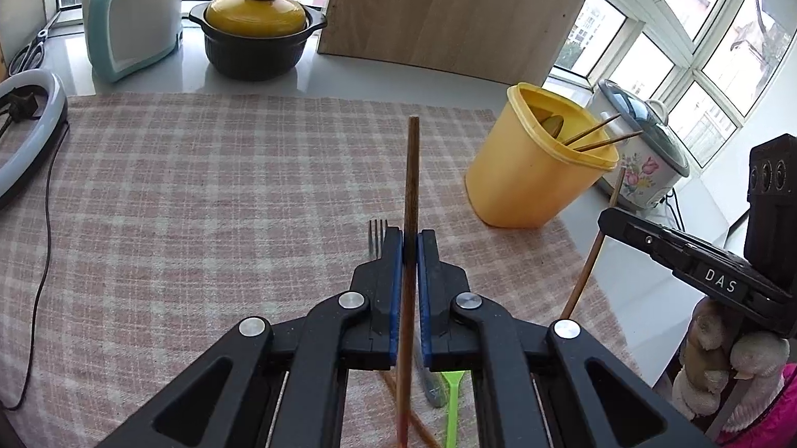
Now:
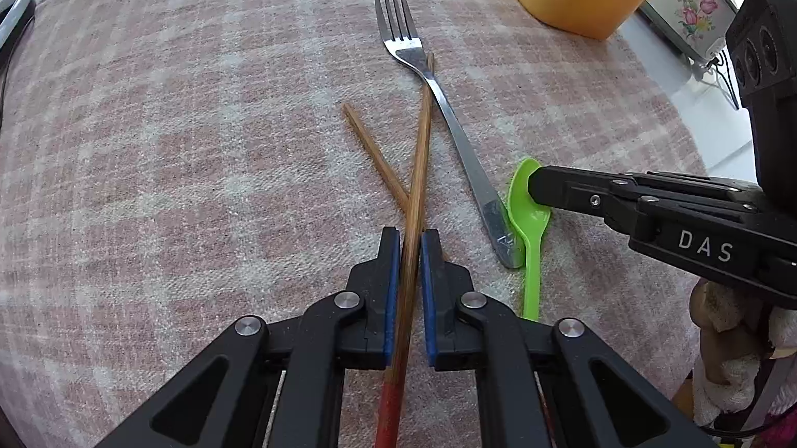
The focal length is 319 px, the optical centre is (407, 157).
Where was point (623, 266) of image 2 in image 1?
hidden
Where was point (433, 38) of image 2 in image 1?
hidden
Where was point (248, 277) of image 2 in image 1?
hidden
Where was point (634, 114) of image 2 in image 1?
[551, 292]
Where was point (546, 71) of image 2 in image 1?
[480, 273]
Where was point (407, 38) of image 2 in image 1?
hidden
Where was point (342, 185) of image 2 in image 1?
hidden
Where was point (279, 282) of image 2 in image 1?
hidden
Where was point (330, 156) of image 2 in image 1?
hidden
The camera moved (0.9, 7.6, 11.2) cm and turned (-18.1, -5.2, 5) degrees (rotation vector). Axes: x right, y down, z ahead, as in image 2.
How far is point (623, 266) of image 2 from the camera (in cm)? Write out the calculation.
Same point in image 1: hidden, so can't triangulate
Depth by eye: about 15.4 cm
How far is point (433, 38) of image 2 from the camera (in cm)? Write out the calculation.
Same point in image 1: hidden, so can't triangulate
Depth by eye: about 20.1 cm
